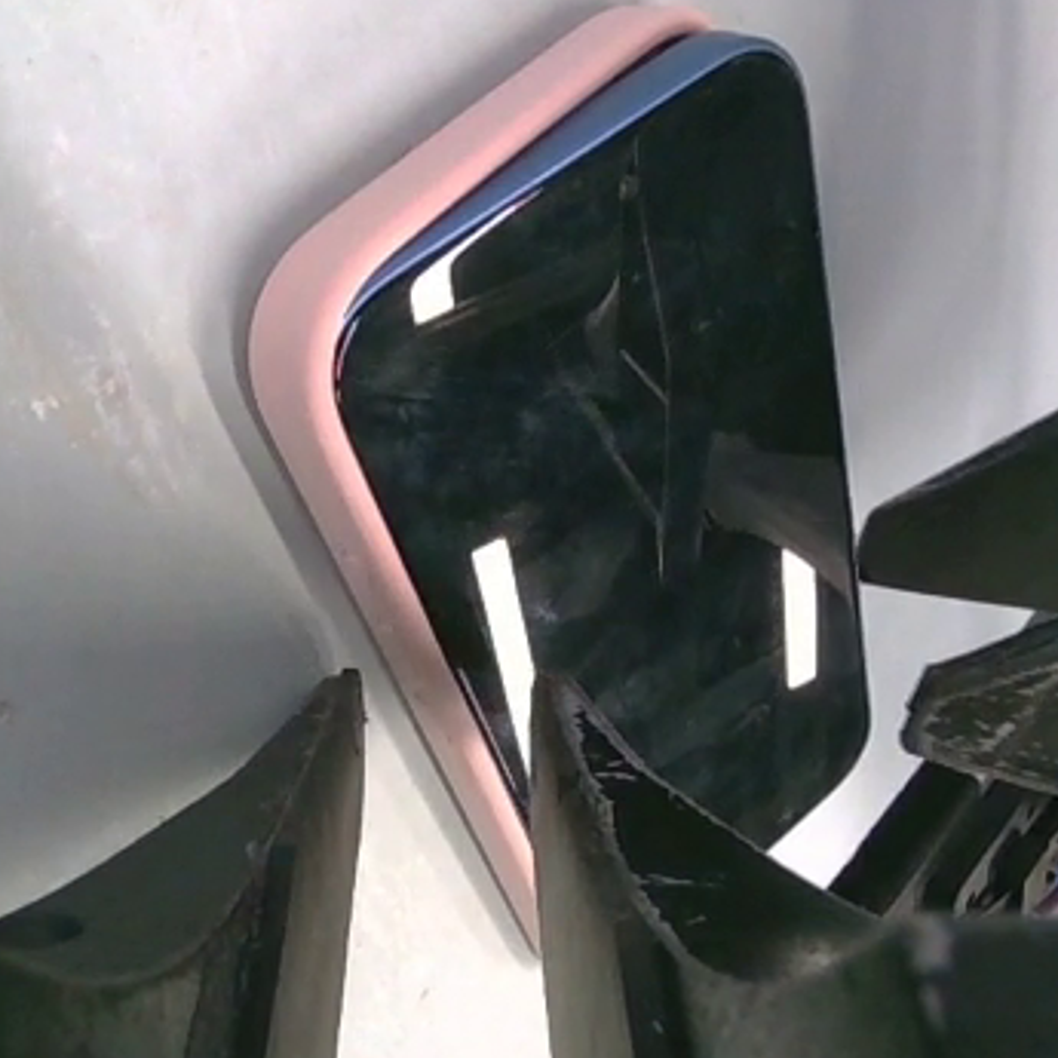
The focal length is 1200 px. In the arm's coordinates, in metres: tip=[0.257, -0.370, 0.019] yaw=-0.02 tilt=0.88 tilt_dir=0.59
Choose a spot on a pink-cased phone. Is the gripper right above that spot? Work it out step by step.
Pink-cased phone: at (308, 299)
Going straight down, the gripper lands at: (436, 696)
Gap right in the image ~ -0.014 m
Gap up in the image ~ 0.052 m
Image right, in the arm's axes = (cos(yaw), sin(yaw)) = (cos(-0.02), sin(-0.02)) = (1.000, -0.020)
Image up, in the arm's axes = (-sin(yaw), cos(yaw)) = (0.020, 1.000)
Move = gap right * image right + gap up * image up = -0.014 * (1.000, -0.020) + 0.052 * (0.020, 1.000) = (-0.013, 0.052) m
New position = tip + move = (0.257, -0.370) + (-0.013, 0.052) = (0.244, -0.318) m
Distance to move = sqrt((-0.013)**2 + 0.052**2) = 0.054 m
Lined up (within 0.02 m)? 0.054 >= 0.02, so no
